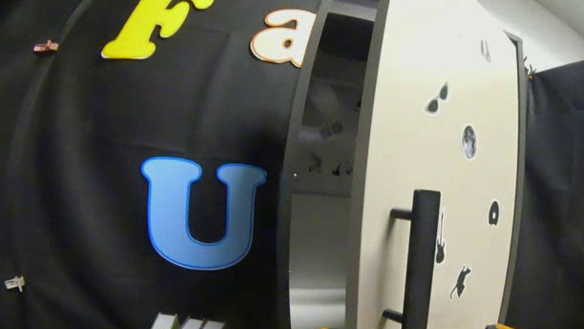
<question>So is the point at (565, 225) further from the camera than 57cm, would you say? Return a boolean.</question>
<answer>True</answer>
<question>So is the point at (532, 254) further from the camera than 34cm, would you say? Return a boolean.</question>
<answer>True</answer>
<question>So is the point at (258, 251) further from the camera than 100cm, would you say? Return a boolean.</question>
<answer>False</answer>
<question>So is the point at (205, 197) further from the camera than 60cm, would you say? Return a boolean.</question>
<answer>True</answer>
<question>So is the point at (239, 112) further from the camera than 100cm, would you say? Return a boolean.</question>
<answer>False</answer>
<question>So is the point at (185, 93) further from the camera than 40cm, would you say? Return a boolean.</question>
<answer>True</answer>
